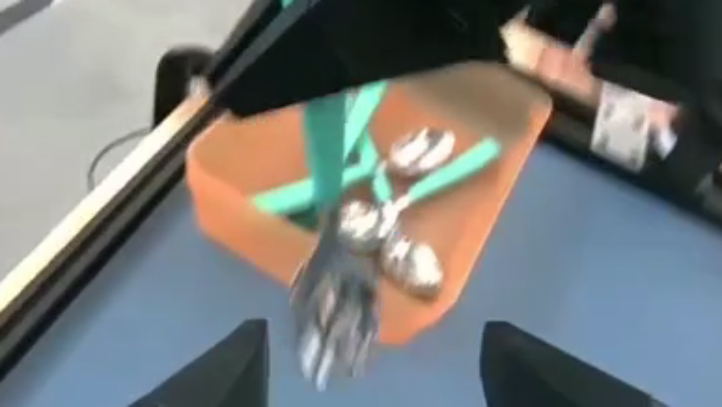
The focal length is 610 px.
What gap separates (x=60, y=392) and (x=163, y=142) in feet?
0.622

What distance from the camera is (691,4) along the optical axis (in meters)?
0.131

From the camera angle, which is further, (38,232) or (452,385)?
(38,232)

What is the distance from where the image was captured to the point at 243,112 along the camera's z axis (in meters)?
0.158

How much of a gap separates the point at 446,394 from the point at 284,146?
0.725ft

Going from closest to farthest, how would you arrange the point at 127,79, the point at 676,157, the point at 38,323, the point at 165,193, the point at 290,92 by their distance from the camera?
the point at 290,92 → the point at 38,323 → the point at 165,193 → the point at 676,157 → the point at 127,79

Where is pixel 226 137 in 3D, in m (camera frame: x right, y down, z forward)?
(-0.092, -0.044, 0.408)

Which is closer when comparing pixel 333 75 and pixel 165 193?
pixel 333 75

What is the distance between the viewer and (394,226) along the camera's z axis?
0.437 metres

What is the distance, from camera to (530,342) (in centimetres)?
9.6

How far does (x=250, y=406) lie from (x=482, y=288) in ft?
1.242

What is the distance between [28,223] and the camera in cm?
131.7

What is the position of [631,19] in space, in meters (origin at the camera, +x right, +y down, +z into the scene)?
(0.062, -0.042, 0.145)

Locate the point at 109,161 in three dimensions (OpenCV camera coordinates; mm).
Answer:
(-634, -105, 1487)

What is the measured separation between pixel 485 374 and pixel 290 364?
277mm

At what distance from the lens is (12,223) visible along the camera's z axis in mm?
1305

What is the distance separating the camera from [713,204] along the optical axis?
56.3cm

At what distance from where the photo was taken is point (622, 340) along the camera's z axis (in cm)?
45.2

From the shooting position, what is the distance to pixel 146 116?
1.620m

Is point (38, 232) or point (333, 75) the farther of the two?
point (38, 232)

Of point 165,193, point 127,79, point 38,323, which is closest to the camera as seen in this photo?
point 38,323

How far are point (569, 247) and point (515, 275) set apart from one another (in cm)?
6.6

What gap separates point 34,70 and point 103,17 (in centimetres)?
31.5
